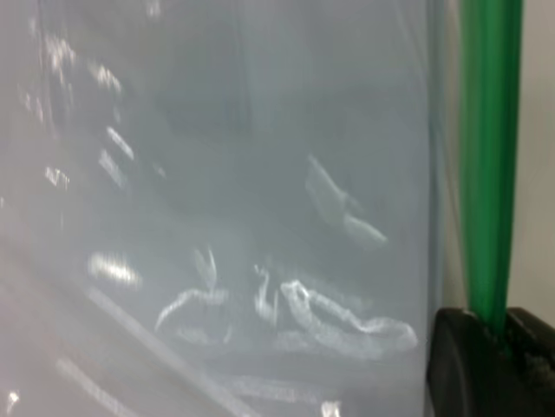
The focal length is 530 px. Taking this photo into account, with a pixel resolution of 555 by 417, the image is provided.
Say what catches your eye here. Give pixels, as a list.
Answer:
- green strip (490, 156)

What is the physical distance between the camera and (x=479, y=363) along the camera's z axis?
10.3 centimetres

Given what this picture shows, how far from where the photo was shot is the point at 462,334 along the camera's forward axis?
0.11 m

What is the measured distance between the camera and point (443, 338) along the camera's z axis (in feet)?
0.39

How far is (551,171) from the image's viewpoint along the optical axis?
158 mm
